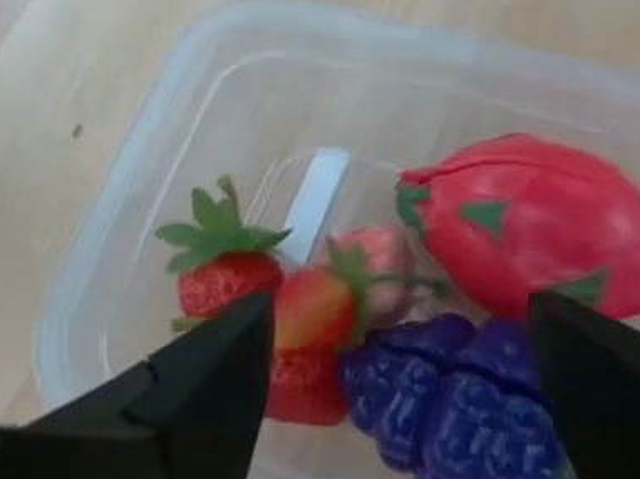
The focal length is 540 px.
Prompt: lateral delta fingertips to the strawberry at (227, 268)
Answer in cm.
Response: Left: 4.6 centimeters

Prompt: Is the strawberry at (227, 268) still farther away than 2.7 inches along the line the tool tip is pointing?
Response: No

